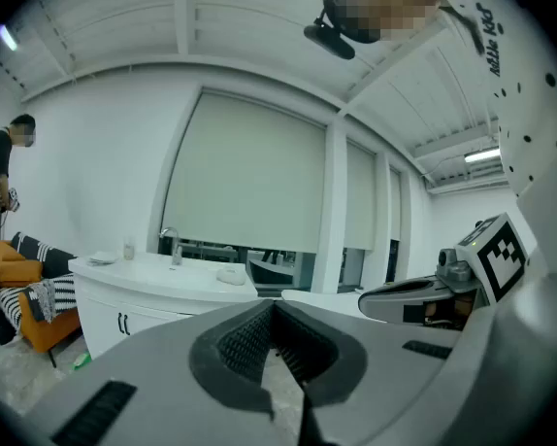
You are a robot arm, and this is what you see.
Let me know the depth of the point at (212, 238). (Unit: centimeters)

The depth is 116 cm.

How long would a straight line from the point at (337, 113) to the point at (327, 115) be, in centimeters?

17 cm or so.

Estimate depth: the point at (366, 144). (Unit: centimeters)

Maybe 180 cm.

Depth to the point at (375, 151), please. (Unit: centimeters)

Roughly 189 cm.

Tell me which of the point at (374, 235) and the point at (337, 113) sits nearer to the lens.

The point at (337, 113) is closer to the camera.

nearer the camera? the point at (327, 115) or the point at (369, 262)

The point at (327, 115) sits closer.

